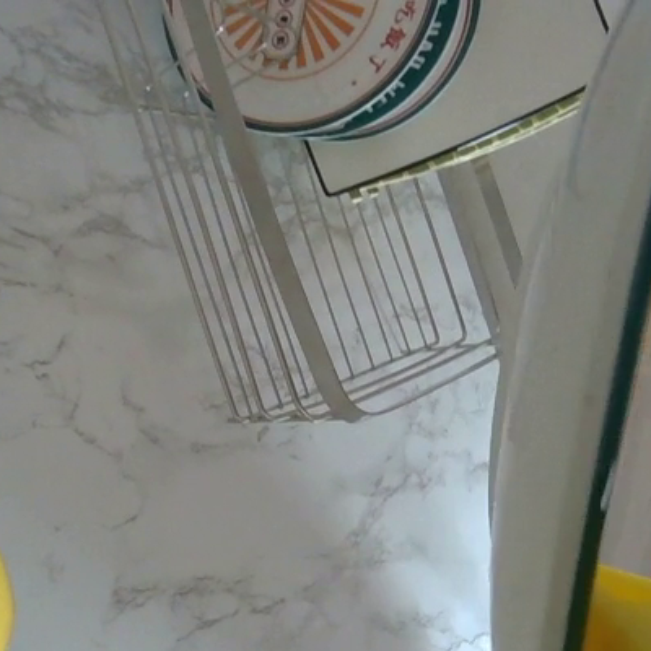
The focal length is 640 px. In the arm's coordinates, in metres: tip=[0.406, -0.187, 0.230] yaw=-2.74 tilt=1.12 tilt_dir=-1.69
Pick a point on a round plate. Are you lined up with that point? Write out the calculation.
Round plate: at (353, 61)
Where the gripper would land if lowered straight down: (266, 586)
Gap right in the image ≈ 0.174 m
Gap up in the image ≈ 0.333 m
Image right, in the arm's axes = (cos(yaw), sin(yaw)) = (cos(-2.74), sin(-2.74)) = (-0.920, -0.391)
Image up, in the arm's axes = (-sin(yaw), cos(yaw)) = (0.391, -0.920)
Move = gap right × image right + gap up × image up = 0.174 × (-0.920, -0.391) + 0.333 × (0.391, -0.920) = (-0.030, -0.374) m
Target = tip + move = (0.406, -0.187) + (-0.030, -0.374) = (0.376, -0.561) m
Distance to move = √((-0.030)² + (-0.374)²) = 0.375 m
Lined up (within 0.02 m)? 0.375 ≥ 0.02, so no
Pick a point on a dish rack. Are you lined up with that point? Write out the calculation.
Dish rack: at (339, 310)
Where the gripper would land if lowered straight down: (266, 586)
Gap right in the image ≈ 0.297 m
Gap up in the image ≈ 0.247 m
Image right, in the arm's axes = (cos(yaw), sin(yaw)) = (cos(-2.74), sin(-2.74)) = (-0.920, -0.391)
Image up, in the arm's axes = (-sin(yaw), cos(yaw)) = (0.391, -0.920)
Move = gap right × image right + gap up × image up = 0.297 × (-0.920, -0.391) + 0.247 × (0.391, -0.920) = (-0.177, -0.343) m
Target = tip + move = (0.406, -0.187) + (-0.177, -0.343) = (0.229, -0.530) m
Distance to move = √((-0.177)² + (-0.343)²) = 0.386 m
Lined up (within 0.02 m)? 0.386 ≥ 0.02, so no
